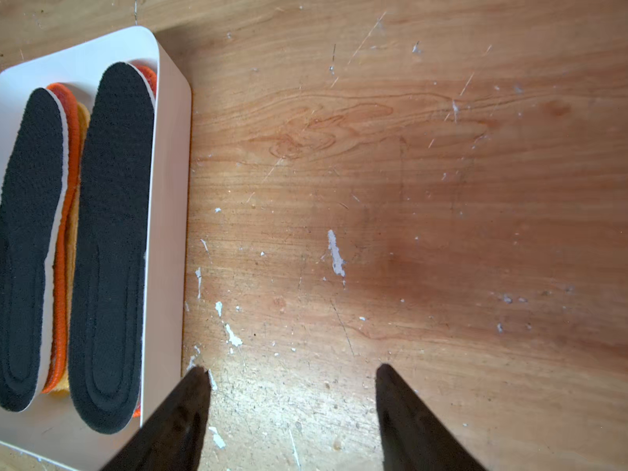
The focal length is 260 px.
You're looking through the wrist camera. How would you move to aim straight at the black insole at (114, 193)?

13.0 cm left, 2.4 cm up

Seen from my wrist camera, is the storage box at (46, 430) above or below my line, and how far?

12.6 cm down

Side offset from my fingertips to the storage box?

18.4 cm left

what's the forward distance to the black insole at (114, 193) from the fingertips along the gripper's axis

11.9 cm

